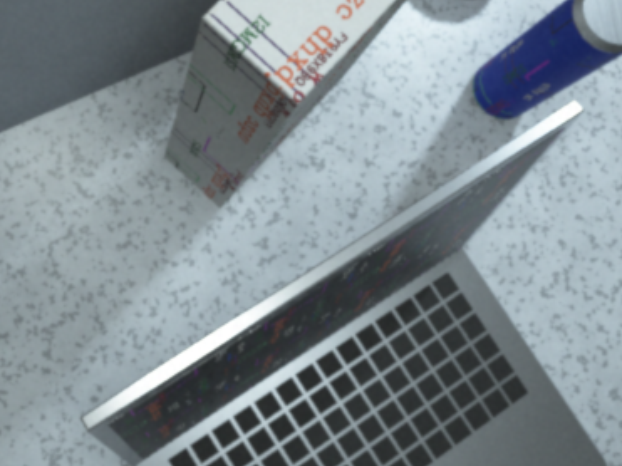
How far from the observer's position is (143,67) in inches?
20.63

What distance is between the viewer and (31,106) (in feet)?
1.559

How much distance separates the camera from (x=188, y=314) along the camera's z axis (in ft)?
1.668

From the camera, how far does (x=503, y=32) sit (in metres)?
0.635

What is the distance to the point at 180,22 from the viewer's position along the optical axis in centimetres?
48.4

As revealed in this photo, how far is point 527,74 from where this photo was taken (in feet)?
1.797

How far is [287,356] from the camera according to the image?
472 mm
